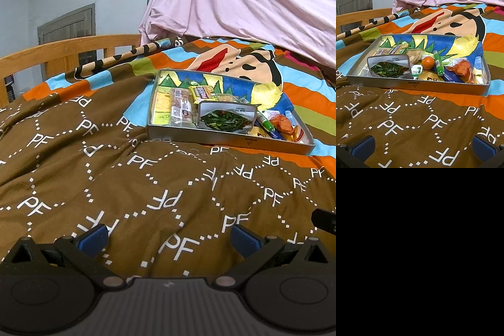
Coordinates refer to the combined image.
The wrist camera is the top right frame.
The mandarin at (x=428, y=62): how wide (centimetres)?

3 centimetres.

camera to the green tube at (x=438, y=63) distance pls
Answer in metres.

0.36 metres.

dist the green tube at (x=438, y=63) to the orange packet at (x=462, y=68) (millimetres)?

59 millimetres.

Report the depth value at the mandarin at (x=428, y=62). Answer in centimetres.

37 centimetres.

